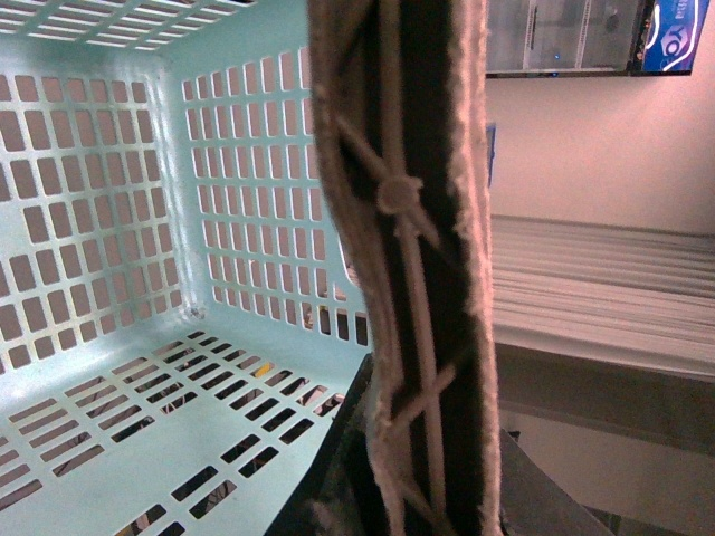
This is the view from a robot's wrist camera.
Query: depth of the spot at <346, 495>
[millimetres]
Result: Around 57 millimetres
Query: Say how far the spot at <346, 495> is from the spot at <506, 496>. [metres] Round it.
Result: Around 0.02 metres
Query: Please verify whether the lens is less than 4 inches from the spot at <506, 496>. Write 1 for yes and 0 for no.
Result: 1
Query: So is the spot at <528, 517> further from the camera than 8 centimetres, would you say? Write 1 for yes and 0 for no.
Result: 0
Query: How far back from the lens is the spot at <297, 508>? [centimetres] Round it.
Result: Around 5 centimetres
